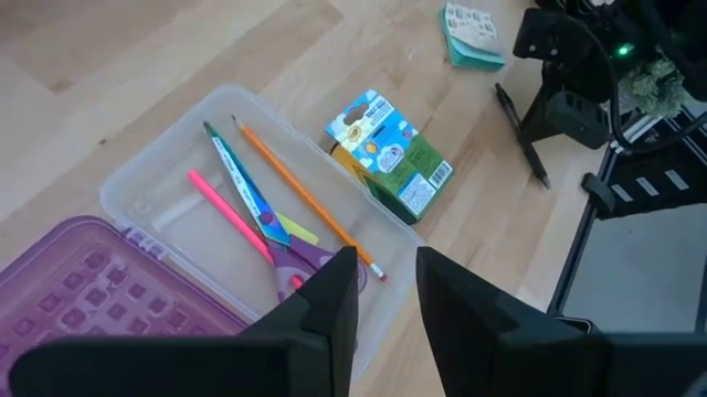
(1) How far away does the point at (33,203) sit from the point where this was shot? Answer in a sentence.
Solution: The point at (33,203) lies at roughly 23.7 cm from the camera.
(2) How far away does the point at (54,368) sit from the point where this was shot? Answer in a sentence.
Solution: The point at (54,368) lies at roughly 3.6 cm from the camera.
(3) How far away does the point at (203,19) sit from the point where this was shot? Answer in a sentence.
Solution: The point at (203,19) lies at roughly 31.7 cm from the camera.
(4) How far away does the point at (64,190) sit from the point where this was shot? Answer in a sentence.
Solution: The point at (64,190) lies at roughly 24.5 cm from the camera.
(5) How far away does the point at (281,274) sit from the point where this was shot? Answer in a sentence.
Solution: The point at (281,274) lies at roughly 26.5 cm from the camera.
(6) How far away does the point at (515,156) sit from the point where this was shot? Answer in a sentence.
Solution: The point at (515,156) lies at roughly 42.5 cm from the camera.
